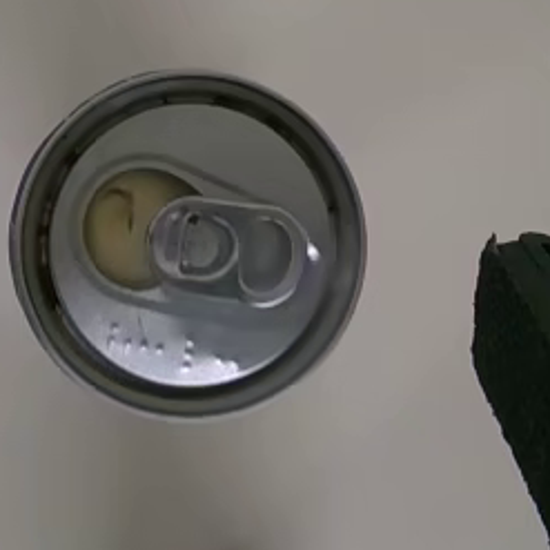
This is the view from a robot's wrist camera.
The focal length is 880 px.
[request] How far should the jaws open to grab the can at pixel [190, 234]?
a: 2 centimetres
b: 4 centimetres
c: 6 centimetres
d: 3 centimetres
[reply] c
[request] Estimate how far from the lens the can at pixel [190, 234] is.
a: 2 centimetres
b: 7 centimetres
c: 14 centimetres
d: 4 centimetres
[reply] c
